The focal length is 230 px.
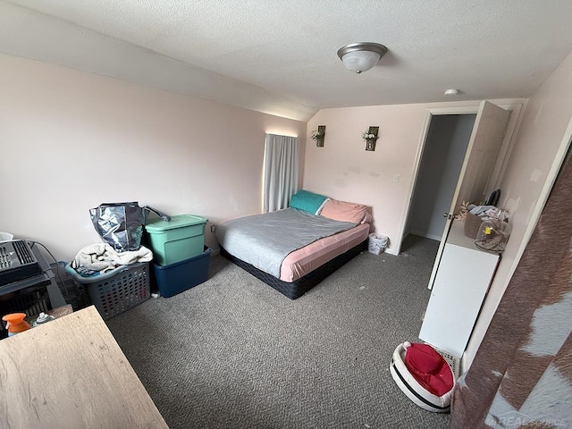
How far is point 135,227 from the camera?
193 centimetres

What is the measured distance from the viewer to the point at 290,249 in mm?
2301

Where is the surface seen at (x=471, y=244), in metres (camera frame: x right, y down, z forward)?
(1.35, 0.22, 1.65)

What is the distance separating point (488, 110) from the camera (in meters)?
1.99

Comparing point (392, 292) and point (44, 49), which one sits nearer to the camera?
point (44, 49)

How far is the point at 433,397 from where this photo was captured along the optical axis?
1277 mm

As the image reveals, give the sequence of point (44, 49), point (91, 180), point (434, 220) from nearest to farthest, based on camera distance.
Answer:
1. point (44, 49)
2. point (91, 180)
3. point (434, 220)

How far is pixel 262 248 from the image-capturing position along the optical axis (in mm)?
2348

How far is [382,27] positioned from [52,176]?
245 cm

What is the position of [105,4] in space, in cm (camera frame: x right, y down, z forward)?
(-93, -108, 116)

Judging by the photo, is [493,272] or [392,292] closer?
[493,272]

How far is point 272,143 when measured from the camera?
3311 millimetres

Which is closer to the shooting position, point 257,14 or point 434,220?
point 257,14

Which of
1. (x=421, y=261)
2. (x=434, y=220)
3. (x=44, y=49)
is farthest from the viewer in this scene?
(x=434, y=220)

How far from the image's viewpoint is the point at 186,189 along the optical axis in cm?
256

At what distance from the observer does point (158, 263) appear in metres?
2.09

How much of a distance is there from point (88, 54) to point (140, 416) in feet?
7.30

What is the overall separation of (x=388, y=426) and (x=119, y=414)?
4.41 ft

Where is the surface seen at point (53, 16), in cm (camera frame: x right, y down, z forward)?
(-137, -116, 133)

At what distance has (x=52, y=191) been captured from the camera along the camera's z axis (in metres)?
1.75

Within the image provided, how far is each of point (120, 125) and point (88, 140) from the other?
0.28 m

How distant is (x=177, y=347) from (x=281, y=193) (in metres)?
2.56

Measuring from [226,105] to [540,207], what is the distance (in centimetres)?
283
